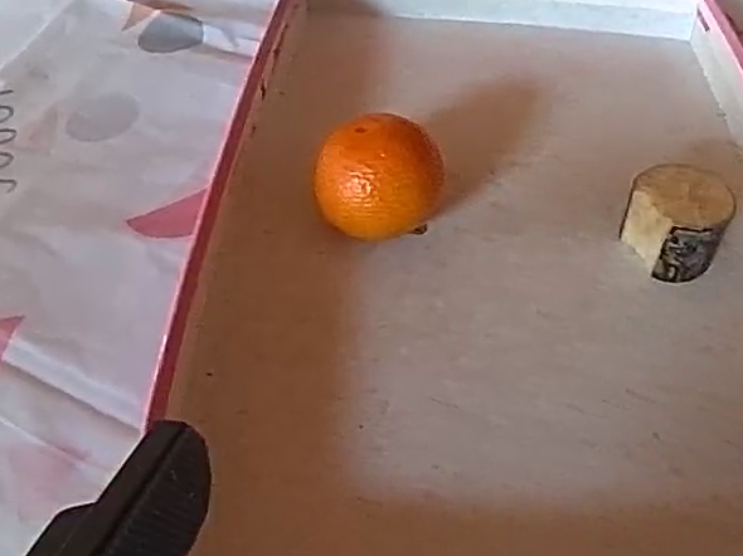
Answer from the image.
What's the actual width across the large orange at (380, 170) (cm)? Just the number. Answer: 3.8
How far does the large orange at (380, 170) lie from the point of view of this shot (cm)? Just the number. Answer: 22.0
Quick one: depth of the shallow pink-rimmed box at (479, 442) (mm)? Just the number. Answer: 194
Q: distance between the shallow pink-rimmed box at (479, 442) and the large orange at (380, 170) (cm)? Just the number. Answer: 8.1
